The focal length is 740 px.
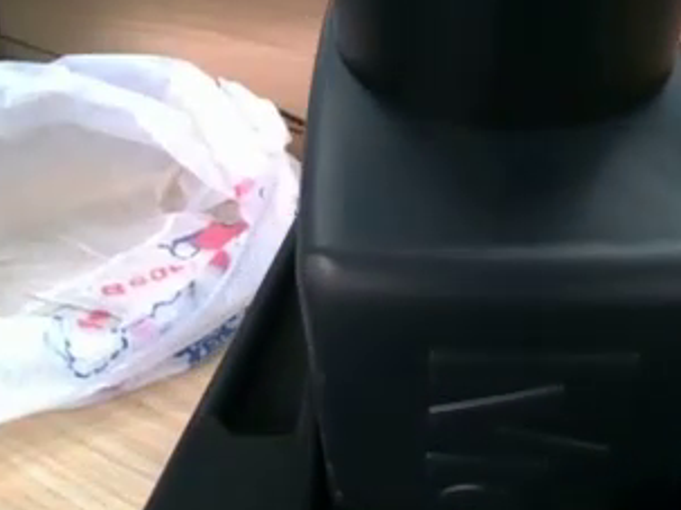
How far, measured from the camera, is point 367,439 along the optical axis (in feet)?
0.222

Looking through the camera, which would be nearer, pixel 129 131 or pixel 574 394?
pixel 574 394

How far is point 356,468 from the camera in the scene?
2.80 inches

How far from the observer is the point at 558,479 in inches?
2.79

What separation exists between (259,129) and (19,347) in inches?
8.51

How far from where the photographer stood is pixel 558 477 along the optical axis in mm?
71

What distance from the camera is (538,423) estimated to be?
6.5 centimetres

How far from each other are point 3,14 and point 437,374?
95.2 cm

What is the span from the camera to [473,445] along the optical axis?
6.8cm

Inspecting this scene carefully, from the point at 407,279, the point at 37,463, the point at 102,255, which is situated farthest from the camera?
the point at 102,255

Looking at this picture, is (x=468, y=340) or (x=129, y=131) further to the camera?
(x=129, y=131)

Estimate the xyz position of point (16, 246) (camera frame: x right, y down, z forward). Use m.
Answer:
(-0.229, -0.007, 0.547)

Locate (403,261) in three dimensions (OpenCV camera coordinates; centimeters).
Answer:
(0.5, 0.1, 5.6)

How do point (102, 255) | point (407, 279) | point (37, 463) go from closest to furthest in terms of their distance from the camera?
point (407, 279)
point (37, 463)
point (102, 255)

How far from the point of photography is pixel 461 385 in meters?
0.062

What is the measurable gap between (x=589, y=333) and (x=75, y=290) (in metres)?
0.468

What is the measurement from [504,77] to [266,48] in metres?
0.664

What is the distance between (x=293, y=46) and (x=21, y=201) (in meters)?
0.270

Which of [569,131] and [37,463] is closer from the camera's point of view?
[569,131]

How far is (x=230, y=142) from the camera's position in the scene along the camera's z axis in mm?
535

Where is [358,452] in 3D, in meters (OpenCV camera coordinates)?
(0.002, 0.019, 0.069)

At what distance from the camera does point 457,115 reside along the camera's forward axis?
64 millimetres

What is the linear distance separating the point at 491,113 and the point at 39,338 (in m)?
0.380
